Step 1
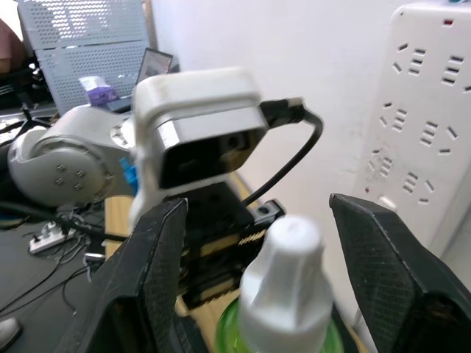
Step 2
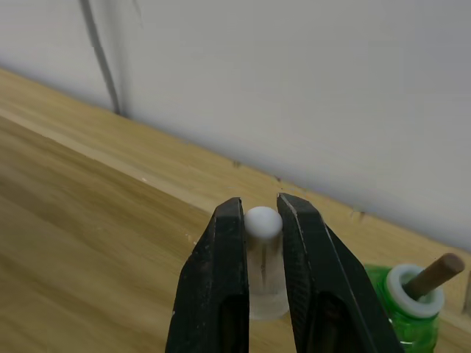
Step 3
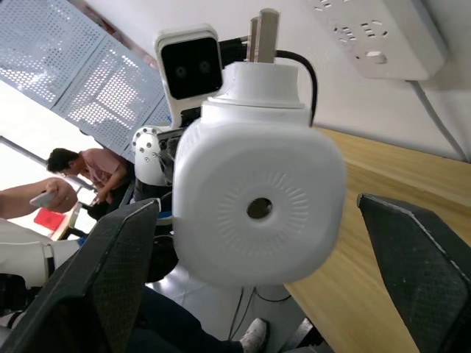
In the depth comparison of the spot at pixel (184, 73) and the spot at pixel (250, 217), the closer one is the spot at pixel (250, 217).
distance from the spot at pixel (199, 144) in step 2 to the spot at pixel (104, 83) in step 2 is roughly 9.5 cm
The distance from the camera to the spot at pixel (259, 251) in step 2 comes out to 9.2 cm.
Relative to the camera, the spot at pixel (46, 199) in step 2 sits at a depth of 17.4 cm.
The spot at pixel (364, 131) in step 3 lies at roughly 48.9 cm from the camera.
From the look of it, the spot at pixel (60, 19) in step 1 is 115.8 cm from the camera.
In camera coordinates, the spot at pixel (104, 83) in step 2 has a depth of 24.2 cm.
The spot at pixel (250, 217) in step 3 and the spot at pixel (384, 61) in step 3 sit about 24.7 cm from each other.
